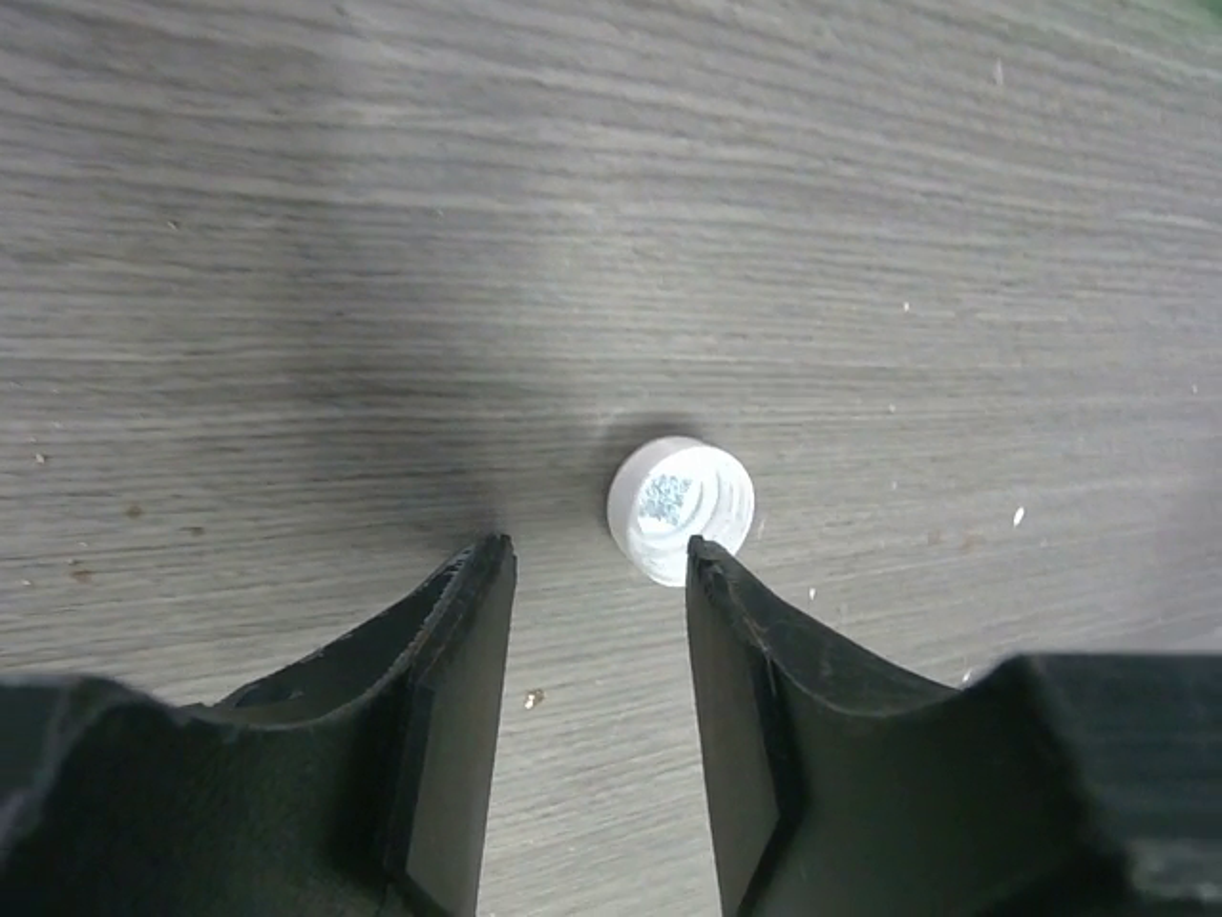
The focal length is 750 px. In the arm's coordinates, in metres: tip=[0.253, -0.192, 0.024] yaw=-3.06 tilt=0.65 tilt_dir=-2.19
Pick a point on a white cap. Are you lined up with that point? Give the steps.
White cap: pixel (680, 488)
Spot straight below the gripper: (571, 529)
Gap right in the picture ≈ 0.021 m
Gap up in the picture ≈ 0.008 m
Picture right, in the arm's axes = (cos(yaw), sin(yaw)) = (cos(-3.06), sin(-3.06)) = (-0.997, -0.082)
Picture up, in the arm's axes = (-sin(yaw), cos(yaw)) = (0.082, -0.997)
Move = gap right × picture right + gap up × picture up = 0.021 × (-0.997, -0.082) + 0.008 × (0.082, -0.997) = (-0.020, -0.010) m
Target = tip + move = (0.253, -0.192) + (-0.020, -0.010) = (0.233, -0.202) m
Length of the move = √((-0.020)² + (-0.010)²) = 0.022 m
Lined up (within 0.02 m)? 0.022 ≥ 0.02, so no
